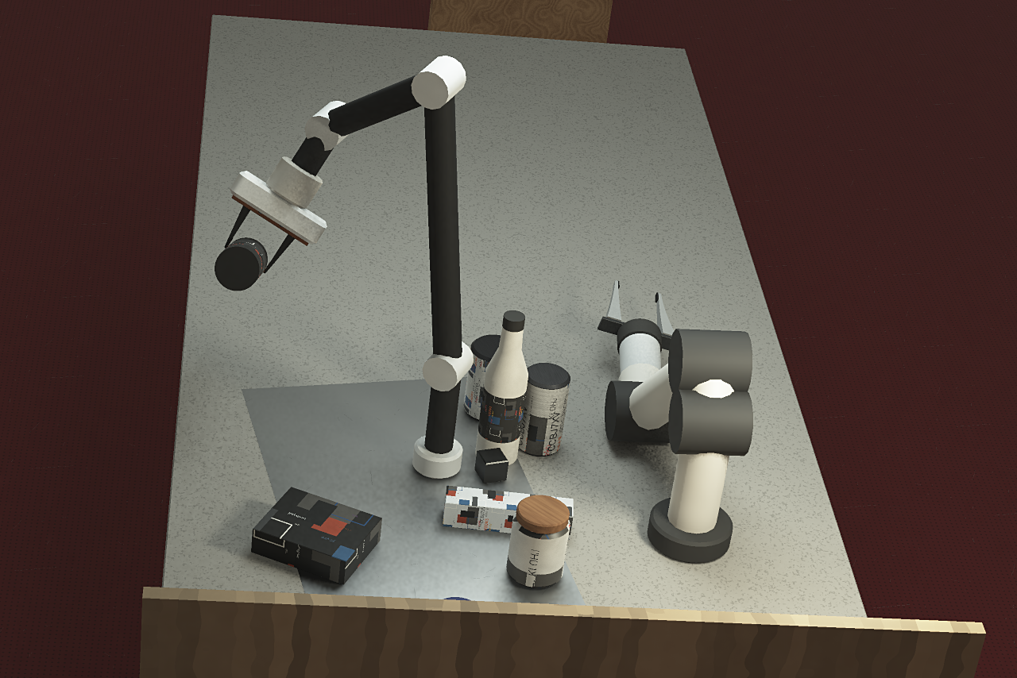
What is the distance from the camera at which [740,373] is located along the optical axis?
3036 millimetres

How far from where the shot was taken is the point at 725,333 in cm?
305.6

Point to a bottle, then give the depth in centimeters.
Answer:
(504, 391), 318.9 centimeters

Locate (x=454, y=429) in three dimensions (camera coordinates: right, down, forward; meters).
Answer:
(-0.075, 0.126, 3.196)

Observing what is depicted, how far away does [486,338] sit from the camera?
10.933 feet

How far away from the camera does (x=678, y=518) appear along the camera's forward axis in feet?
10.203

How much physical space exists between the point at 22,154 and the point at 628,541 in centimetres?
285.1

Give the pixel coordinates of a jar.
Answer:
(538, 541)

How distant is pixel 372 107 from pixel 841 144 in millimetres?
3238

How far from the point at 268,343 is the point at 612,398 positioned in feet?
1.760

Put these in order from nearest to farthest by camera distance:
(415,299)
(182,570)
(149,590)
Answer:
(149,590), (182,570), (415,299)

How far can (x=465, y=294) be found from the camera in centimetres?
365.0

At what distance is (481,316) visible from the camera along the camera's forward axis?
141.63 inches

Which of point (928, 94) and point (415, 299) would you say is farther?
point (928, 94)

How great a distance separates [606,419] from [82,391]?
5.623ft

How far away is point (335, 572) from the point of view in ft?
9.787

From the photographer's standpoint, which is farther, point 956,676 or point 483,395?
point 483,395

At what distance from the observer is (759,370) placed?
11.659ft

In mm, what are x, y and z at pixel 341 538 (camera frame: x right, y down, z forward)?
(-218, 260, 3007)
